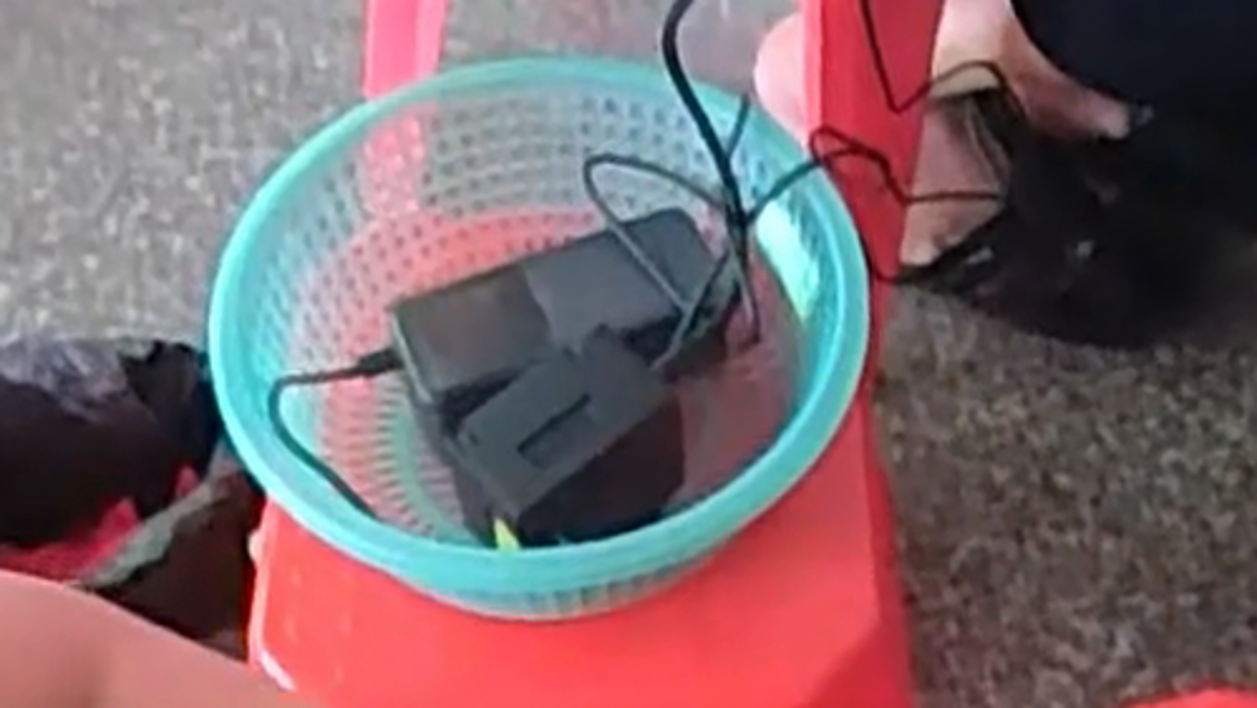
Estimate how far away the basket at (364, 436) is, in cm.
75.6
